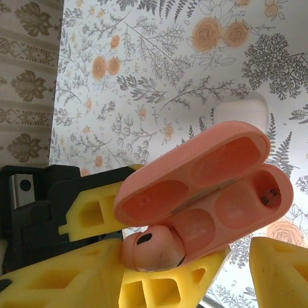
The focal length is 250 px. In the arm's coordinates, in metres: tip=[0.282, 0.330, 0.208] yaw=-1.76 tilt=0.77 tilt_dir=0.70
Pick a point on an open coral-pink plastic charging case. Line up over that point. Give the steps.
Open coral-pink plastic charging case: at (233, 186)
Spot straight below the gripper: (187, 249)
Gap right in the image ≈ 0.016 m
Gap up in the image ≈ 0.023 m
Image right, in the arm's axes = (cos(yaw), sin(yaw)) = (cos(-1.76), sin(-1.76)) = (-0.188, -0.982)
Image up, in the arm's axes = (-sin(yaw), cos(yaw)) = (0.982, -0.188)
Move = gap right × image right + gap up × image up = 0.016 × (-0.188, -0.982) + 0.023 × (0.982, -0.188) = (0.020, -0.020) m
Target = tip + move = (0.282, 0.330) + (0.020, -0.020) = (0.302, 0.310) m
Length of the move = √(0.020² + (-0.020)²) = 0.028 m
Lined up already (within 0.02 m)? 0.028 ≥ 0.02, so no
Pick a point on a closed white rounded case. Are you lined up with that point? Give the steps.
Closed white rounded case: at (240, 110)
Spot straight below the gripper: (187, 249)
Gap right in the image ≈ -0.056 m, after correcting for the viewing angle (in raw pixels, the point is right of the landing spot)
Gap up in the image ≈ 0.083 m
Image right, in the arm's axes = (cos(yaw), sin(yaw)) = (cos(-1.76), sin(-1.76)) = (-0.188, -0.982)
Image up, in the arm's axes = (-sin(yaw), cos(yaw)) = (0.982, -0.188)
Move = gap right × image right + gap up × image up = -0.056 × (-0.188, -0.982) + 0.083 × (0.982, -0.188) = (0.092, 0.039) m
Target = tip + move = (0.282, 0.330) + (0.092, 0.039) = (0.374, 0.369) m
Length of the move = √(0.092² + 0.039²) = 0.100 m
Lined up (within 0.02 m)? 0.100 ≥ 0.02, so no
